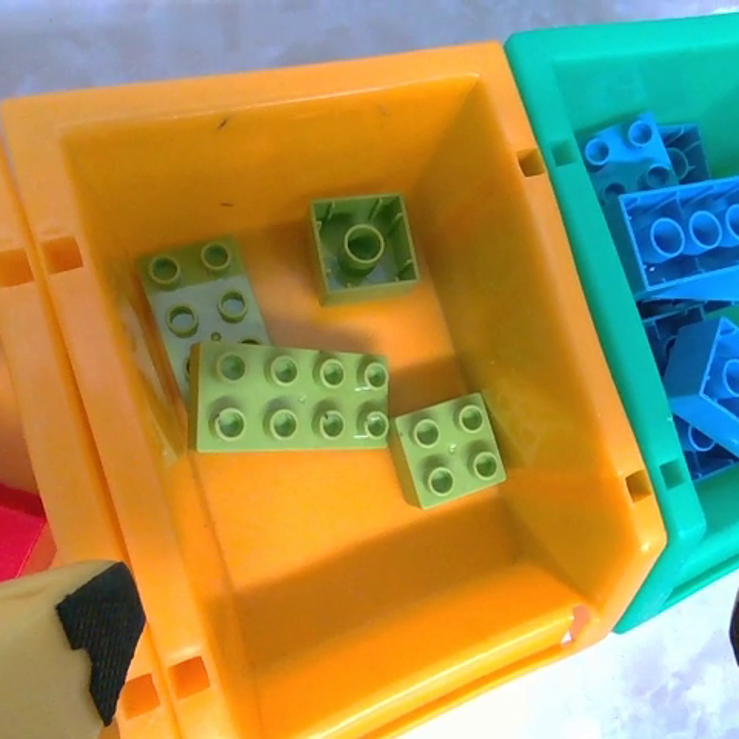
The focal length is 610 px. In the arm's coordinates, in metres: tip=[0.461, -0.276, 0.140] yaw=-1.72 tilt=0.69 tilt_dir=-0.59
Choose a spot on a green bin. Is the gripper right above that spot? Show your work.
Green bin: at (724, 63)
Going straight down, the gripper lands at: (317, 528)
Offset right in the picture: about 0.114 m
Offset up in the picture: about 0.149 m
Picture right, in the arm's axes = (cos(yaw), sin(yaw)) = (cos(-1.72), sin(-1.72)) = (-0.149, -0.989)
Picture up, in the arm's axes = (-sin(yaw), cos(yaw)) = (0.989, -0.149)
Move = offset right * picture right + offset up * picture up = 0.114 * (-0.149, -0.989) + 0.149 * (0.989, -0.149) = (0.130, -0.135) m
Target = tip + move = (0.461, -0.276) + (0.130, -0.135) = (0.591, -0.411) m
Length of the move = sqrt(0.130^2 + (-0.135)^2) = 0.187 m
Lined up (within 0.02 m)? 0.187 >= 0.02, so no
